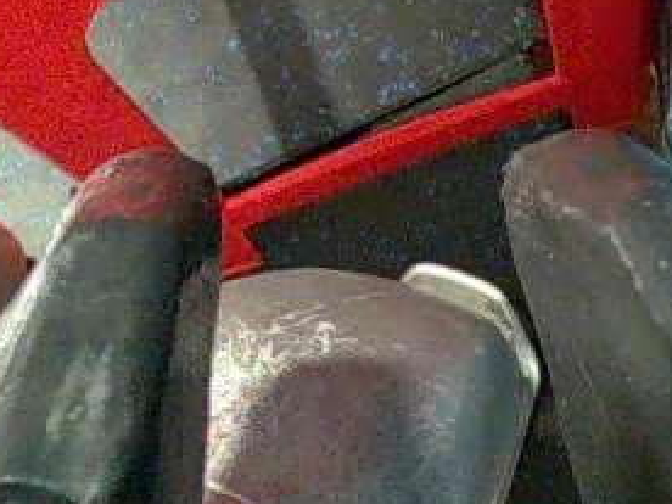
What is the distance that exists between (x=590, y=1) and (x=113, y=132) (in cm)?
21.1

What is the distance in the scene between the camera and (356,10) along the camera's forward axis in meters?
0.671

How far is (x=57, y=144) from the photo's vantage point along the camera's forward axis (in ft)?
1.211

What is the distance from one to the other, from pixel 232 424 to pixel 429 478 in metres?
0.035

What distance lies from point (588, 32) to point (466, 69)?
0.655 feet

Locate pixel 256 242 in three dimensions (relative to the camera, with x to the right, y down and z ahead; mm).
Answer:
(-53, -7, 664)

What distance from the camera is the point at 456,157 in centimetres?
63.6

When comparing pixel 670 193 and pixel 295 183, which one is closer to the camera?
pixel 670 193

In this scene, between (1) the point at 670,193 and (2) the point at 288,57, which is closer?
(1) the point at 670,193

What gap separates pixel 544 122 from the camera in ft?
1.948

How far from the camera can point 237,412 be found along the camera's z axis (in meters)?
0.153

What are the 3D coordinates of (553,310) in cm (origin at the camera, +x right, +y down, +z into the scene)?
(2.0, 0.5, 8.9)

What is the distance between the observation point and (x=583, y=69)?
49.6 cm

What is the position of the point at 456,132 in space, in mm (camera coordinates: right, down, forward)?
(73, -73, 595)

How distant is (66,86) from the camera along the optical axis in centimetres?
34.2

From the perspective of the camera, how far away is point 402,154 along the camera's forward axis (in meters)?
0.614

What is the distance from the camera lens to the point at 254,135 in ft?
2.262

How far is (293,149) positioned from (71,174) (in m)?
0.300
